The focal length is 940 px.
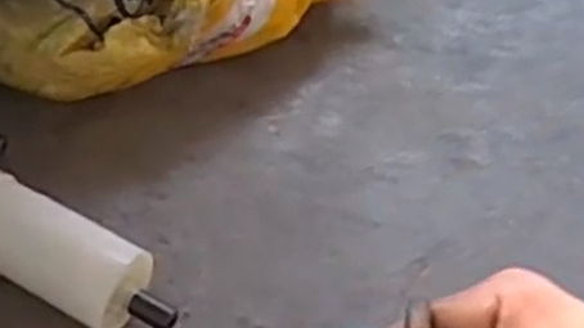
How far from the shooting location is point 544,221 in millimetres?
720

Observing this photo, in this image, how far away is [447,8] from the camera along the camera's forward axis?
0.906 metres

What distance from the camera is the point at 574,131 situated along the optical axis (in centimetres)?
86.3

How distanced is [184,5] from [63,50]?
101 millimetres

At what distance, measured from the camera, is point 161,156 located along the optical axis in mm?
725

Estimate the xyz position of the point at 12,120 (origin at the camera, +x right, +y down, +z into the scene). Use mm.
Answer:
(-219, -34, 724)

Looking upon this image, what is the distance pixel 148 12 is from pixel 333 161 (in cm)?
18.8

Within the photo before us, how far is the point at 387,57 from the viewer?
85.0 centimetres

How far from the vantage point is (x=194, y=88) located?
0.782 metres

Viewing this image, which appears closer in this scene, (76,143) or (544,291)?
(544,291)

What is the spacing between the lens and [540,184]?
2.434 ft

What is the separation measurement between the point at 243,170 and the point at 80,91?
14.5cm

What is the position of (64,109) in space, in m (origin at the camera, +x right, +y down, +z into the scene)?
(-0.183, -0.043, 0.749)

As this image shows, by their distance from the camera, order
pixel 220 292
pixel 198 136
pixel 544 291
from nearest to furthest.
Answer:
pixel 544 291
pixel 220 292
pixel 198 136

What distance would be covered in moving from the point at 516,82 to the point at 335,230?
0.248m

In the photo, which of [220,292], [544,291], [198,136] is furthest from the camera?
[198,136]

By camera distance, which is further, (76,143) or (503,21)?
(503,21)

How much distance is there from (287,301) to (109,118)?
0.681 feet

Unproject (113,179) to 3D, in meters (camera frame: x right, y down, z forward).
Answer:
(-0.133, 0.012, 0.701)

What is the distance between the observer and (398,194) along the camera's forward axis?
2.464ft

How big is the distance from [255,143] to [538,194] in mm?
218

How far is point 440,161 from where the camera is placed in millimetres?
775

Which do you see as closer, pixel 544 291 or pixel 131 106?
pixel 544 291
